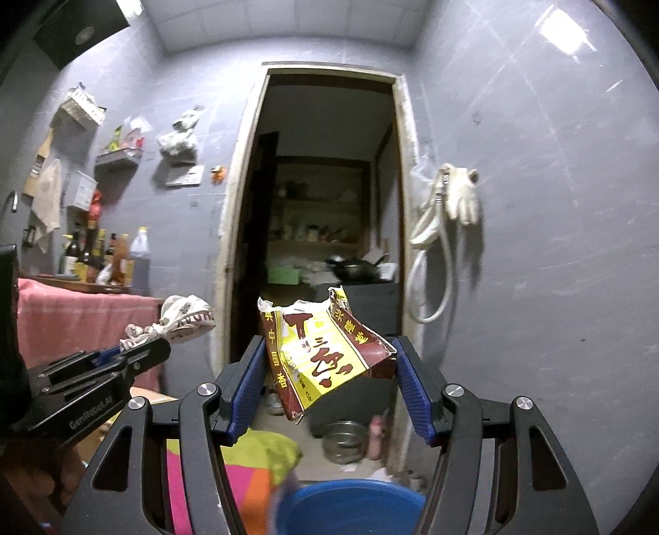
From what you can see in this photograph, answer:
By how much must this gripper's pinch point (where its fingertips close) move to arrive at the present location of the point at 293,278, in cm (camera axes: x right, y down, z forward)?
(-26.8, -0.5, 187.1)

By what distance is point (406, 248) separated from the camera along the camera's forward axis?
0.953 meters

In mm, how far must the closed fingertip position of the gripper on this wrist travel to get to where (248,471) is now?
316

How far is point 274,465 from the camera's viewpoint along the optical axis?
1.012ft

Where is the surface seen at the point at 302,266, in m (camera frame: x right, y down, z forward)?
(-0.206, -0.068, 2.152)

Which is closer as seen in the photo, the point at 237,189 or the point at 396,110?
the point at 237,189

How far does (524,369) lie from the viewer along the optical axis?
43.1 centimetres

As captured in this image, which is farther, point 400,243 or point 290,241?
point 290,241

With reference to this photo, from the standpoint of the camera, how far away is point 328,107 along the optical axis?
1.477 meters

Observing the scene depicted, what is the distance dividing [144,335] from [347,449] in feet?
3.596

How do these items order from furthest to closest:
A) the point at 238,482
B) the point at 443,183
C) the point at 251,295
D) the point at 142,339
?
the point at 251,295 → the point at 443,183 → the point at 238,482 → the point at 142,339

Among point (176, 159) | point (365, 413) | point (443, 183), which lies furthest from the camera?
point (365, 413)

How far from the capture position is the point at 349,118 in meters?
1.603

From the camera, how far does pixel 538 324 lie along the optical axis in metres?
0.412

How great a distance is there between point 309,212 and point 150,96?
1.631 m

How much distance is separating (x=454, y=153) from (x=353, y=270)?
0.863 meters

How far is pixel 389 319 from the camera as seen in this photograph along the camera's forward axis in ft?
4.138

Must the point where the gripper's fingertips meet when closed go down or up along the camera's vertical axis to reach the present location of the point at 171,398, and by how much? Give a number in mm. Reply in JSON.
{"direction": "down", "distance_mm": 261}

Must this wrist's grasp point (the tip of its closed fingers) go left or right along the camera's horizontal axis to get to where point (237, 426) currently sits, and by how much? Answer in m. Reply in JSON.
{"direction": "left", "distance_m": 0.028}

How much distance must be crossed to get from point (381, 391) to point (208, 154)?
138.2 centimetres

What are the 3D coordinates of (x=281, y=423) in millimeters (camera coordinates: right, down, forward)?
(-268, 889, 1309)

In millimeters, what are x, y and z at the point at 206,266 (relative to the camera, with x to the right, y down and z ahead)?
(-437, -29, 846)

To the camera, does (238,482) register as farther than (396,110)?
No

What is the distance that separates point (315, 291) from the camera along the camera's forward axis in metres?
1.254

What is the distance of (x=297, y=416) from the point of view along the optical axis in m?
0.093

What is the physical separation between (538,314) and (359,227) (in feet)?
6.186

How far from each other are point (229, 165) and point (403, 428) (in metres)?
1.257
